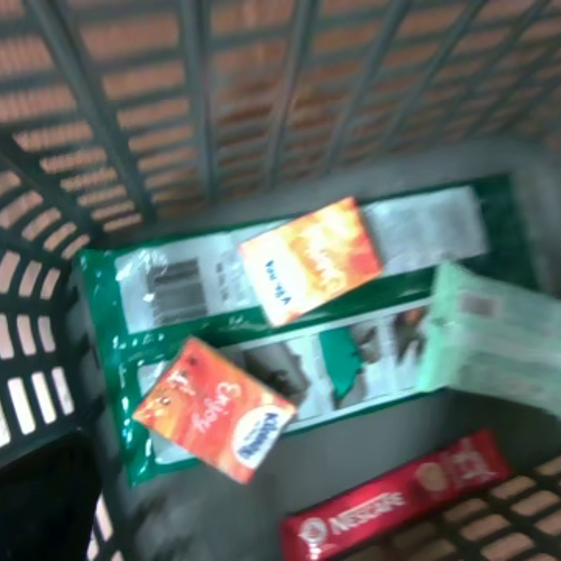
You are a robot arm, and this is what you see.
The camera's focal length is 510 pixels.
| lateral correction for the red packet at <211, 407> (mm; positive means left) | 67 |
| the red packet at <211, 407> approach depth from the gripper tips (mm) | 147 |
